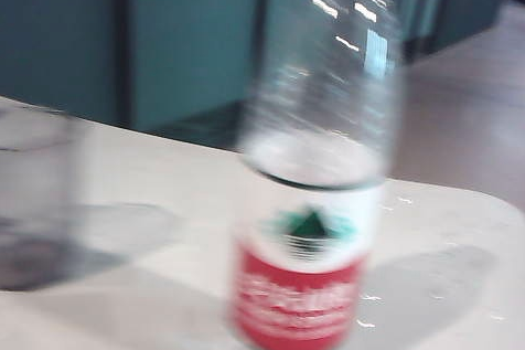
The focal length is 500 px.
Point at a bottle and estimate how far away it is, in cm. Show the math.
Pixel: (320, 125)
Edge pixels: (243, 127), (390, 157)
Size in the image = sqrt((390 - 243)^2 + (157 - 127)^2) = 150 px
Real size ≈ 6.3 cm
Depth = focal length * real size / size in the image = 500 * 6.3 / 150 = 21.0 cm
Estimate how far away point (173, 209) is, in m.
0.439
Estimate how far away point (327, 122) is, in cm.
19.5
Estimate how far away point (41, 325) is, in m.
0.300
